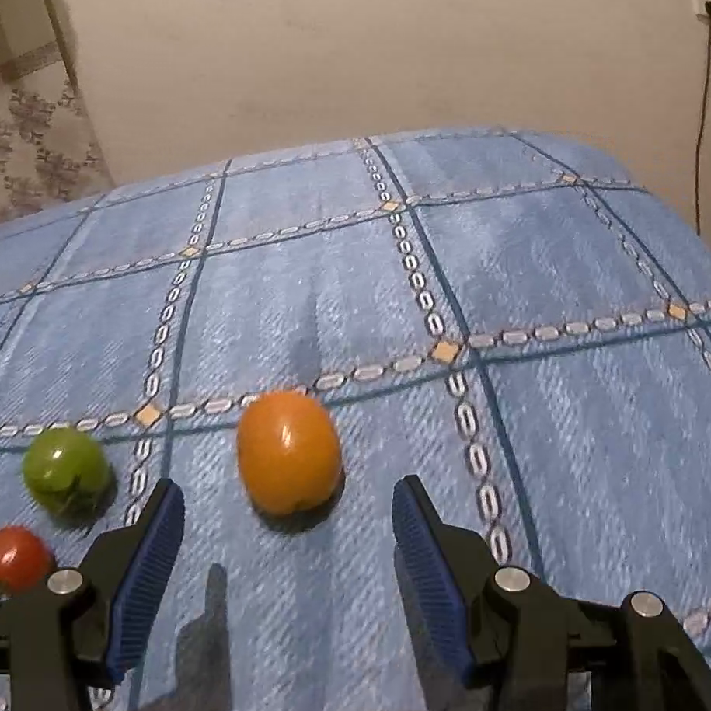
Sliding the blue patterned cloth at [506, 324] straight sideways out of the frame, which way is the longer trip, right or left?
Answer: left
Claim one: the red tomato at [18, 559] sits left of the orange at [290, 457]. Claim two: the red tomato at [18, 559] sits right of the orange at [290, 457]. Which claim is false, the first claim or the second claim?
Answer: the second claim
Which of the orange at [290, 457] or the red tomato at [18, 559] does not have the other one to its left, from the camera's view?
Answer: the red tomato
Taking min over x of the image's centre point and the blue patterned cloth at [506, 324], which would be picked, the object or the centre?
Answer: the centre
